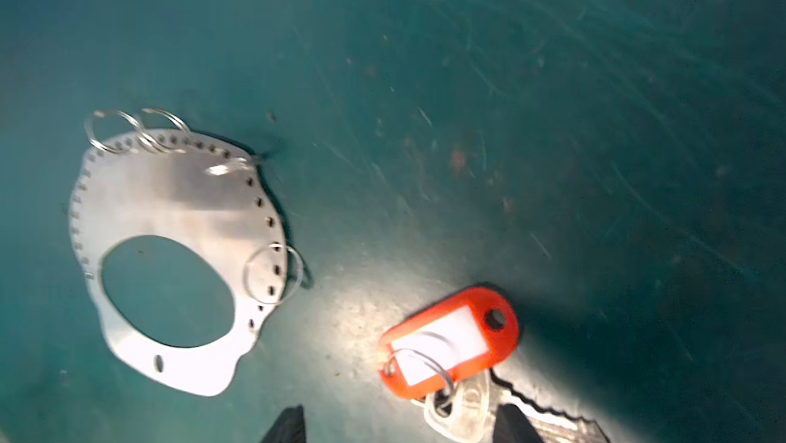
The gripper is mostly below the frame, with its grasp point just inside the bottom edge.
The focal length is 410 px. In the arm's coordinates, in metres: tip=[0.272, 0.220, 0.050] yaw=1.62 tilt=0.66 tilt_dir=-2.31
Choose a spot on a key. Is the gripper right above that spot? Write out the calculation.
Key: pixel (449, 341)
Going straight down, the gripper lands at: (446, 363)
Gap right in the picture ≈ 0.001 m
Gap up in the picture ≈ 0.006 m
Picture right, in the arm's axes = (cos(yaw), sin(yaw)) = (cos(1.62), sin(1.62)) = (-0.049, 0.999)
Picture up, in the arm's axes = (-sin(yaw), cos(yaw)) = (-0.999, -0.049)
Move = gap right × picture right + gap up × picture up = 0.001 × (-0.049, 0.999) + 0.006 × (-0.999, -0.049) = (-0.006, 0.001) m
Target = tip + move = (0.272, 0.220) + (-0.006, 0.001) = (0.266, 0.221) m
Length of the move = √((-0.006)² + 0.001²) = 0.006 m
Lined up (within 0.02 m)? 0.006 < 0.02, so yes
